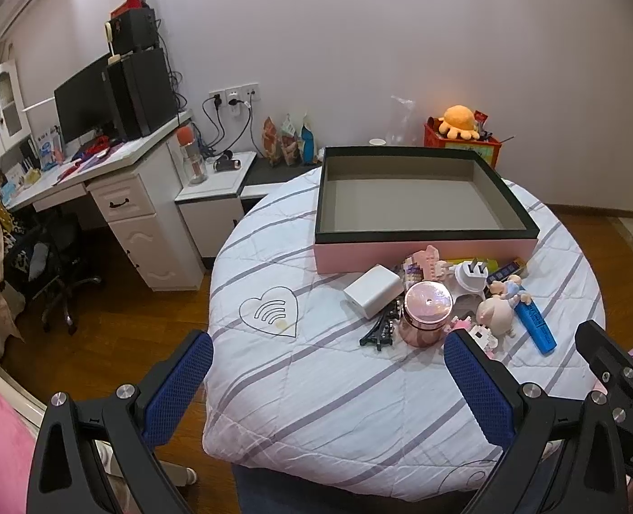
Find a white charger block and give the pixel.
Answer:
[372, 290]

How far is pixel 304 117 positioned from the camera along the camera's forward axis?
110.3cm

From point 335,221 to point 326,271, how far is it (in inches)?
3.80

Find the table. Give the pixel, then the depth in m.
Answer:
(333, 387), 0.228 m

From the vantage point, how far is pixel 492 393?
2.60 inches

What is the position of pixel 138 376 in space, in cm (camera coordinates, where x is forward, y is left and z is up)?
(95.6, 78.1, -52.6)

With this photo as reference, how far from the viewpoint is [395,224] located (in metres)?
0.38

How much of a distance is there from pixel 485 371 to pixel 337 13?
132.1 cm

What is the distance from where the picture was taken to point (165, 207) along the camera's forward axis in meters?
1.02

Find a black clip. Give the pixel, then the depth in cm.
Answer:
[379, 329], 25.9 cm

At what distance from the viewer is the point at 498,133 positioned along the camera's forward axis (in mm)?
1142

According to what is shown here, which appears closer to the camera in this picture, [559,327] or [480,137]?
[559,327]

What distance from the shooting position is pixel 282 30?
2.980 feet

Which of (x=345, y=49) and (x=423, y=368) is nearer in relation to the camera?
(x=423, y=368)

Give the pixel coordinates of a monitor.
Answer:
(83, 111)

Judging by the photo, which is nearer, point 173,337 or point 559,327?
point 559,327

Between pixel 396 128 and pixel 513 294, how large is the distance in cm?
110.6

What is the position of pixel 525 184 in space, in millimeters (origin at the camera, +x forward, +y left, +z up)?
(1336, -1301, 450)

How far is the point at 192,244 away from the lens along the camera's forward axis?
4.120ft

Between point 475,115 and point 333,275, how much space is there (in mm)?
1290

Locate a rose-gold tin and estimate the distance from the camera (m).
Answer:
[426,310], 0.225 m

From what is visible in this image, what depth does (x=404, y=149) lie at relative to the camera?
0.45m
